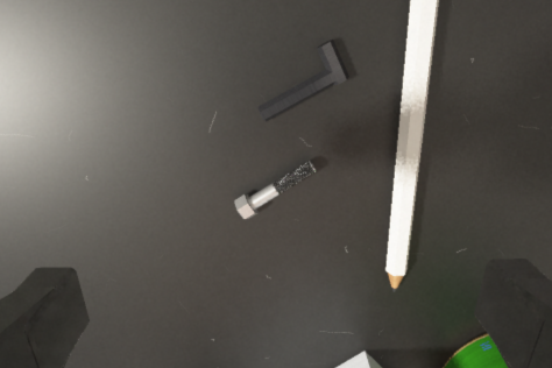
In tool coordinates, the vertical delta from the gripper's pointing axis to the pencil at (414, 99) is 3.1cm up.
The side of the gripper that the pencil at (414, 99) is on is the right.
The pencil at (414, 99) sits 15.2cm from the camera.
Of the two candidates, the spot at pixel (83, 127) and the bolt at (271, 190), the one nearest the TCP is the bolt at (271, 190).
